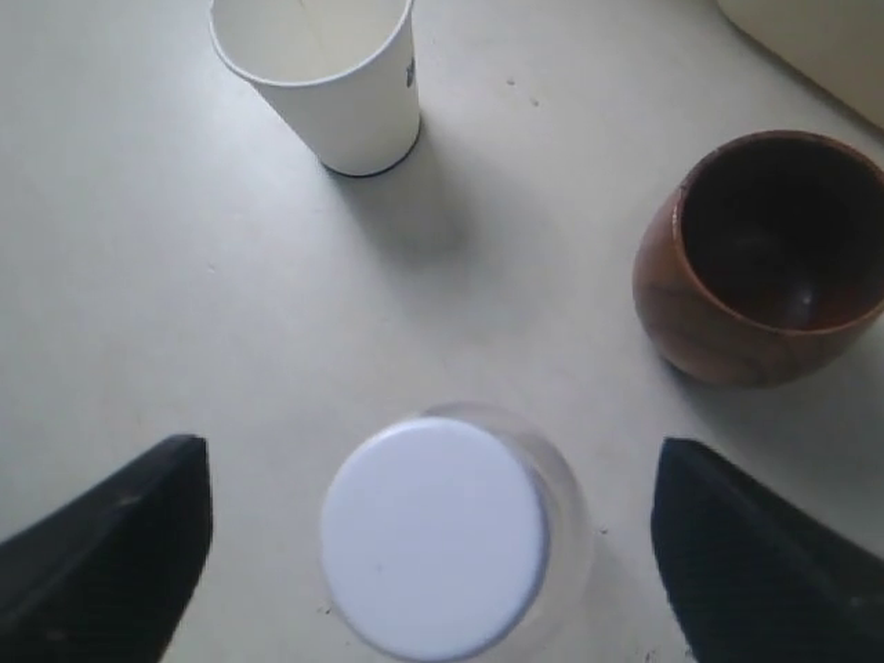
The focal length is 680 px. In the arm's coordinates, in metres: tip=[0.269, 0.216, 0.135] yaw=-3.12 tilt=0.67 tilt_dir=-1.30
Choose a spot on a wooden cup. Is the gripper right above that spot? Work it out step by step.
Wooden cup: pixel (760, 270)
Going straight down, the gripper lands at: (436, 483)
Error right in the image ~ 0.099 m
Error up in the image ~ 0.085 m
Image right, in the arm's axes = (cos(yaw), sin(yaw)) = (cos(-3.12), sin(-3.12)) = (-1.000, -0.022)
Image up, in the arm's axes = (-sin(yaw), cos(yaw)) = (0.022, -1.000)
Move = error right * image right + error up * image up = 0.099 * (-1.000, -0.022) + 0.085 * (0.022, -1.000) = (-0.097, -0.087) m
New position = tip + move = (0.269, 0.216) + (-0.097, -0.087) = (0.172, 0.129) m
Length of the move = sqrt((-0.097)**2 + (-0.087)**2) = 0.130 m
Lined up (within 0.02 m)? 0.130 >= 0.02, so no
